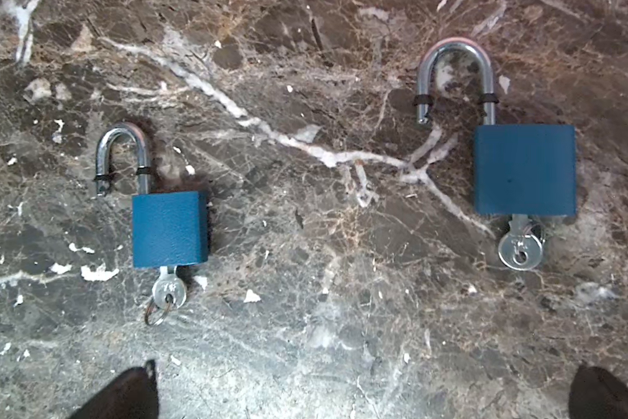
Sideways direction for the small key at x=521, y=245 to reach alignment with the gripper, in image terms: left.
The small key at x=521, y=245 is the target; the vertical direction the small blue padlock at x=525, y=157 needs to travel in the image is down.
On the horizontal axis of the image, the small blue padlock at x=525, y=157 is positioned relative to the gripper on the right.
